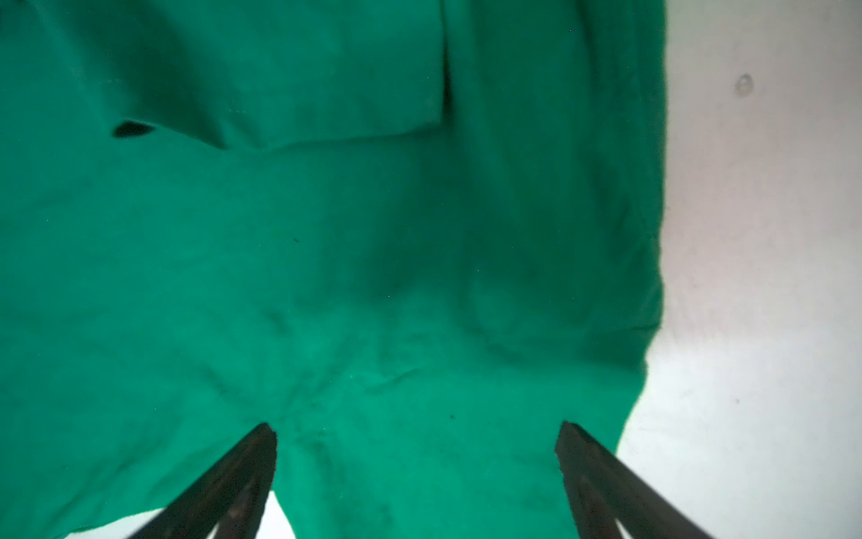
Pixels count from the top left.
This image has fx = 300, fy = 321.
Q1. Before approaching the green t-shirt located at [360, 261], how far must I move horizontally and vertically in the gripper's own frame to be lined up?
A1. left: 21 mm / up: 32 mm

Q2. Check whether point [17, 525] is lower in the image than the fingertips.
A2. yep

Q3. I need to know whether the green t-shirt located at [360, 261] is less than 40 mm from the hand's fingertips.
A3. nope

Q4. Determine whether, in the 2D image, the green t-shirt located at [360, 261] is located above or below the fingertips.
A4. above

